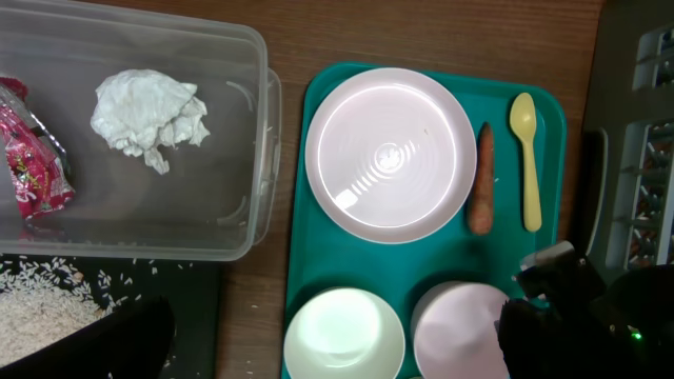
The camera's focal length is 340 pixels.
Tell me the end-effector-frame translation to the bowl at (x=344, y=335). (Unit: centimeters)
Right 0.8 centimeters / down 23.5 centimeters / forward 19.6 centimeters
To grab the round white-pink plate at (x=392, y=156), do I steer left or right?
Right
Compared with the jaws, is the red shiny wrapper at (x=43, y=190) on the left or the right?
Left
Tell me the along-axis distance from the gripper's tips to the teal tray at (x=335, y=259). (Unit: centimeters)
About 23.6 centimeters
What's the approach-axis offset to the red shiny wrapper at (x=43, y=190) from the fingertips (centimeters)?
About 20.9 centimeters
